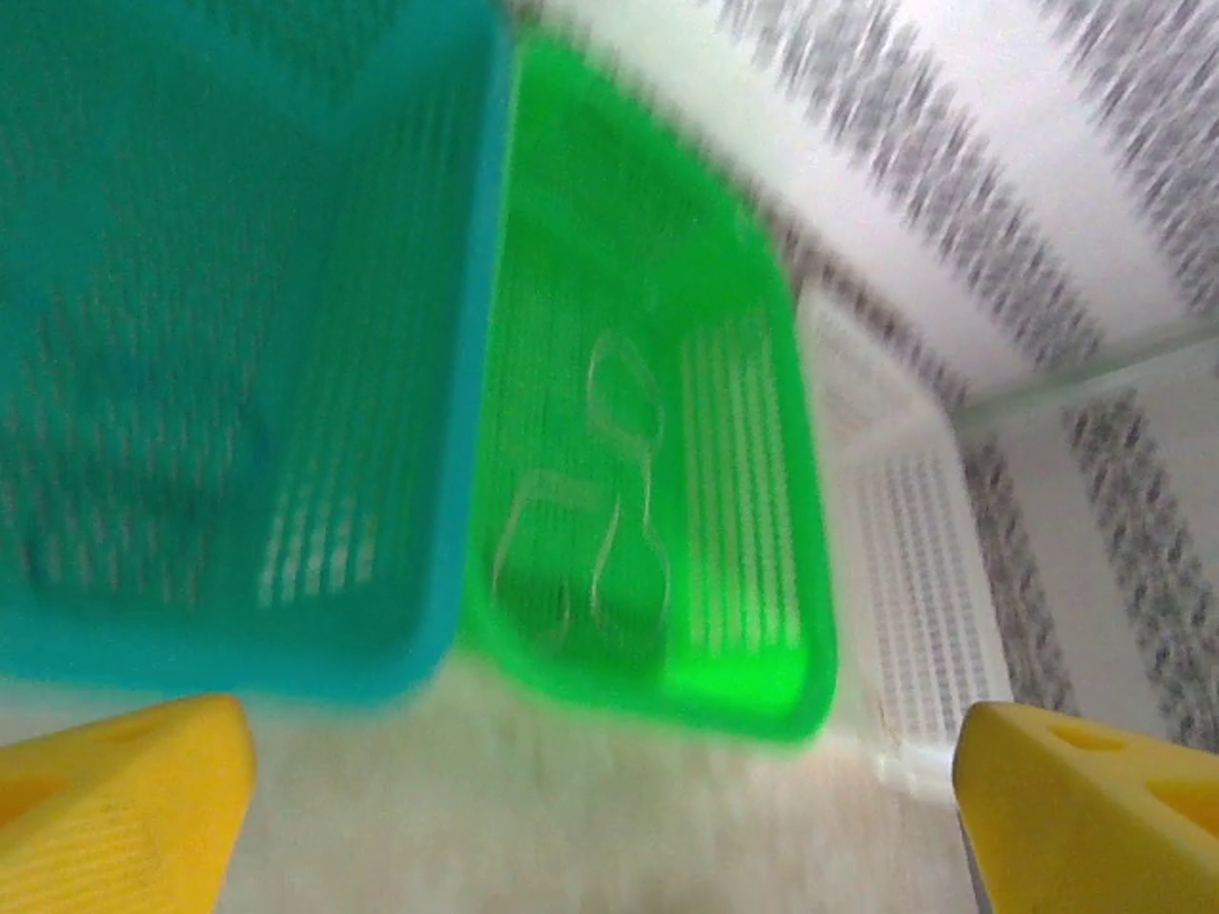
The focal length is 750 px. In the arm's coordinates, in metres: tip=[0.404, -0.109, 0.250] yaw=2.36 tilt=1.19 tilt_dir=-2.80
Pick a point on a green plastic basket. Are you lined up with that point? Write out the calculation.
Green plastic basket: pixel (650, 572)
Going straight down, the gripper lands at: (53, 833)
Offset right in the image ≈ 0.271 m
Offset up in the image ≈ 0.165 m
Image right, in the arm's axes = (cos(yaw), sin(yaw)) = (cos(2.36), sin(2.36)) = (-0.710, 0.704)
Image up, in the arm's axes = (-sin(yaw), cos(yaw)) = (-0.704, -0.710)
Move = offset right · image right + offset up · image up = 0.271 · (-0.710, 0.704) + 0.165 · (-0.704, -0.710) = (-0.309, 0.074) m
Target = tip + move = (0.404, -0.109) + (-0.309, 0.074) = (0.095, -0.035) m
Distance to move = √((-0.309)² + 0.074²) = 0.318 m
Lined up (within 0.02 m)? 0.318 ≥ 0.02, so no
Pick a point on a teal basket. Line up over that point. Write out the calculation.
Teal basket: pixel (252, 185)
Going straight down, the gripper lands at: (53, 833)
Offset right in the image ≈ -0.013 m (measured parallel to the ground, though from here the point appears right of the landing spot)
Offset up in the image ≈ 0.277 m
Image right, in the arm's axes = (cos(yaw), sin(yaw)) = (cos(2.36), sin(2.36)) = (-0.710, 0.704)
Image up, in the arm's axes = (-sin(yaw), cos(yaw)) = (-0.704, -0.710)
Move = offset right · image right + offset up · image up = -0.013 · (-0.710, 0.704) + 0.277 · (-0.704, -0.710) = (-0.186, -0.206) m
Target = tip + move = (0.404, -0.109) + (-0.186, -0.206) = (0.218, -0.315) m
Distance to move = √((-0.186)² + (-0.206)²) = 0.278 m
Lined up to begin with (within 0.02 m)? 0.278 ≥ 0.02, so no
